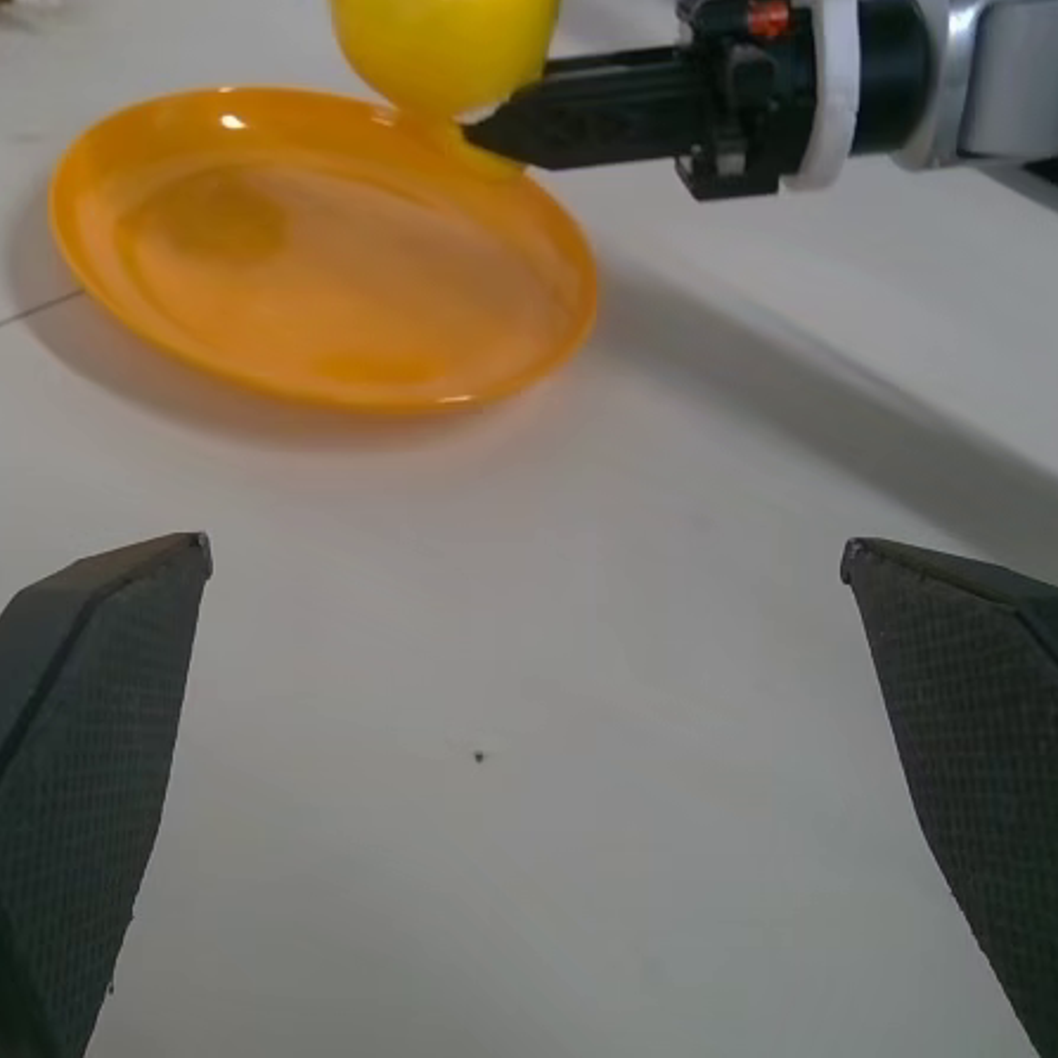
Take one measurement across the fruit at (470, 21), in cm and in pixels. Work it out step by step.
Physical size: about 6.2 cm
Edges: (334, 21), (555, 21)
Apparent size = 555 - 334 = 221 px
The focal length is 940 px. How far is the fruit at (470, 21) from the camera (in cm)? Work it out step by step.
Depth = focal length * physical size / apparent size = 940 * 6.2 / 221 = 26.4 cm
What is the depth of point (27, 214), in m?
0.320
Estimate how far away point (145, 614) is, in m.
0.084
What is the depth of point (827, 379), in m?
0.381
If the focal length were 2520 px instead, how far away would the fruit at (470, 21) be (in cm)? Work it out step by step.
Depth = focal length * physical size / apparent size = 2520 * 6.2 / 221 = 70.7 cm
